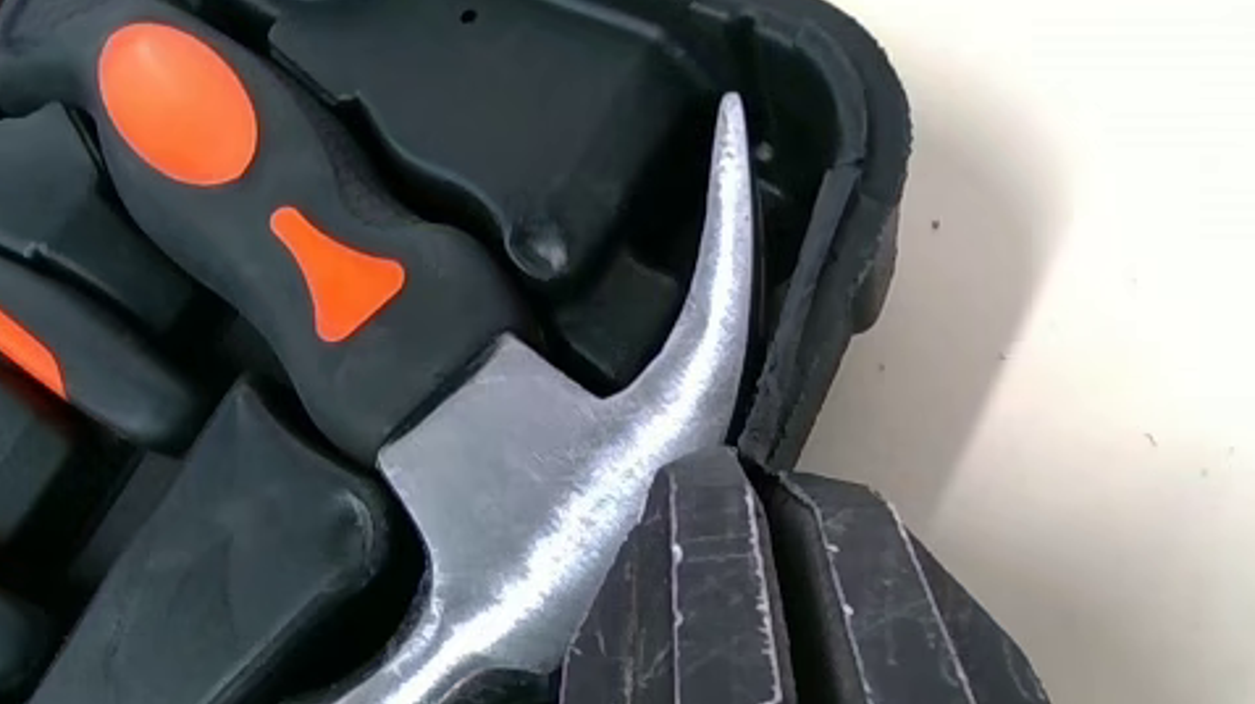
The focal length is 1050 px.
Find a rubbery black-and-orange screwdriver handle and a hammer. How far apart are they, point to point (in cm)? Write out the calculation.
Rubbery black-and-orange screwdriver handle: at (376, 303), depth ≈ 13.0 cm
Hammer: at (518, 468), depth ≈ 11.2 cm
Difference in the image plane ≈ 2.9 cm
Depth difference = 13.0 - 11.2 = 1.8 cm
Total distance = √(difference in the image plane² + depth difference²) = √(2.9² + 1.8²) = 3.4 cm
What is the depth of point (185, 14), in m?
0.160
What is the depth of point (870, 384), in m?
0.134
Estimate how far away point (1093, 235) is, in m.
0.135
